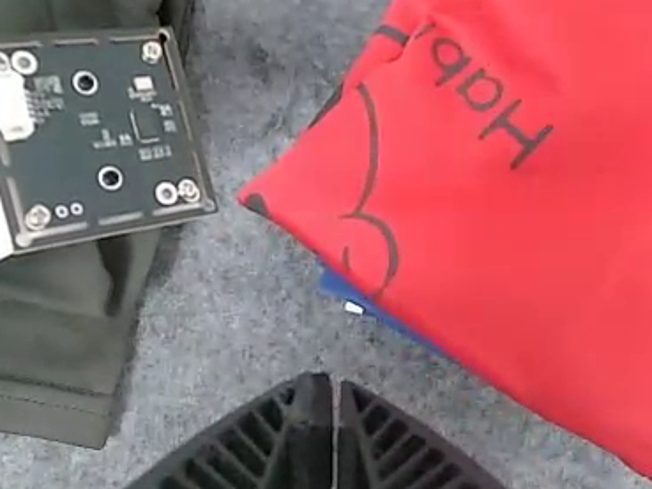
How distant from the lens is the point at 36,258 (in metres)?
0.272

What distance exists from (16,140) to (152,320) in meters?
0.139

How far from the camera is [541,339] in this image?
21.0 cm

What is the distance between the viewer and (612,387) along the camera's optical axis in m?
0.204

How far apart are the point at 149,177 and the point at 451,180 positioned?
105mm

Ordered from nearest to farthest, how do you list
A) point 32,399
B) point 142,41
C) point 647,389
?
point 142,41 < point 647,389 < point 32,399

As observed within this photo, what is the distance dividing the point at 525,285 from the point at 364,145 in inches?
2.47

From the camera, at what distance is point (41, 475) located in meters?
0.272

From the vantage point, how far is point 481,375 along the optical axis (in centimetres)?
21.6

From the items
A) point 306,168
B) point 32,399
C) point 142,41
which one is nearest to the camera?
point 142,41

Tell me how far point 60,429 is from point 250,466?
17.6 centimetres

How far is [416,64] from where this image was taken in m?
0.244

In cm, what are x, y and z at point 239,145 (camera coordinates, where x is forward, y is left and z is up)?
(28.1, 3.0, 3.4)

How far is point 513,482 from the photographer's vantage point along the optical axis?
0.930ft

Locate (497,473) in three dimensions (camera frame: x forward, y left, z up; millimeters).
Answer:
(283, -62, -83)

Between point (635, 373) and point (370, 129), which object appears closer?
point (635, 373)

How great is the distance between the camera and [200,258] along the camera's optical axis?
0.279 m

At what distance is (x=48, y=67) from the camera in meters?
0.148

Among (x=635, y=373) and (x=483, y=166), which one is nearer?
(x=635, y=373)

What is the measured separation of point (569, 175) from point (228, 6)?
13.4cm

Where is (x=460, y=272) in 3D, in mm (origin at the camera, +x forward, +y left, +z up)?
(217, -37, -8)

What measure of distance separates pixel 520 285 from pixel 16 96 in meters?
0.133
